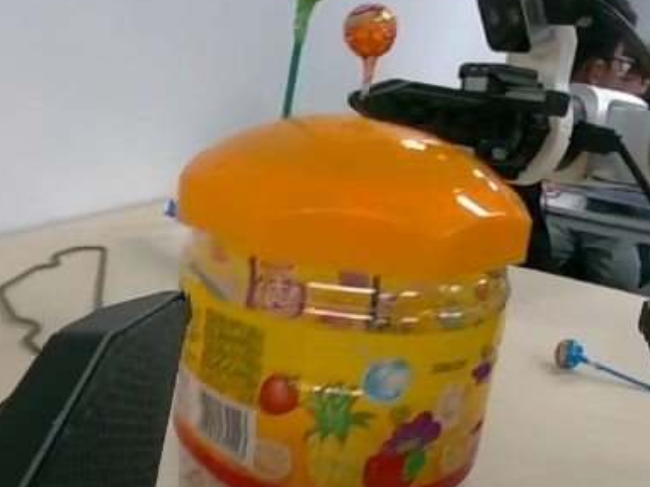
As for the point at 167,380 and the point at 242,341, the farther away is the point at 242,341.
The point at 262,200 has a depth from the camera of 23 centimetres.
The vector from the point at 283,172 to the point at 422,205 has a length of 5 centimetres.
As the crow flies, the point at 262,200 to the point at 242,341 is 5 centimetres.
